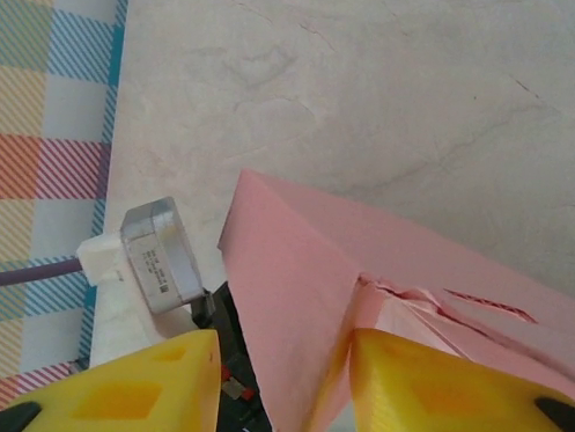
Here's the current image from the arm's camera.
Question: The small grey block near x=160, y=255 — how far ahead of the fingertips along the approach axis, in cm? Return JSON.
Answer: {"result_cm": 8.7}

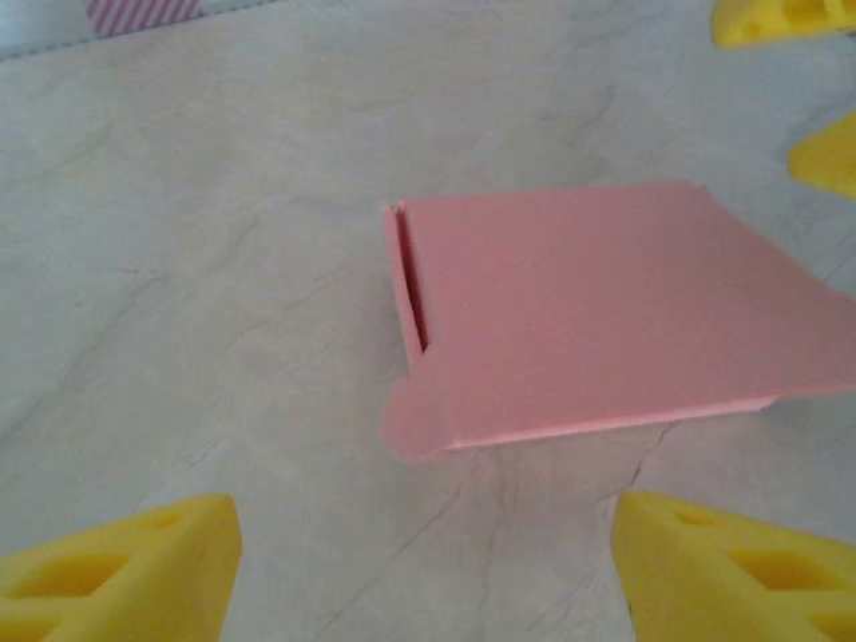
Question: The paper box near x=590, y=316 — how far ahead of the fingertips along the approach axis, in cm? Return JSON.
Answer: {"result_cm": 9.6}

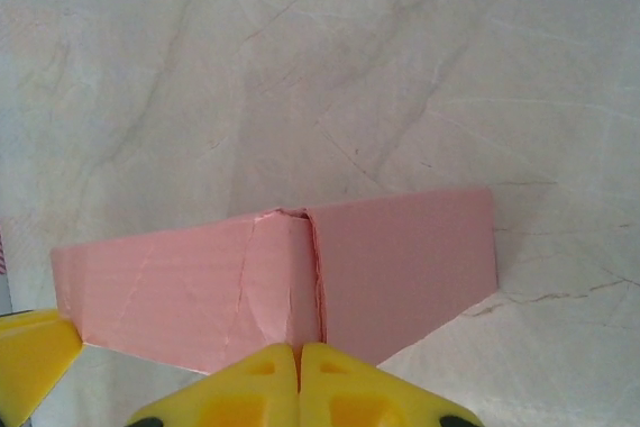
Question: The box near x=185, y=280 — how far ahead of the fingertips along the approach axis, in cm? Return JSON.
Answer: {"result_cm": 3.5}

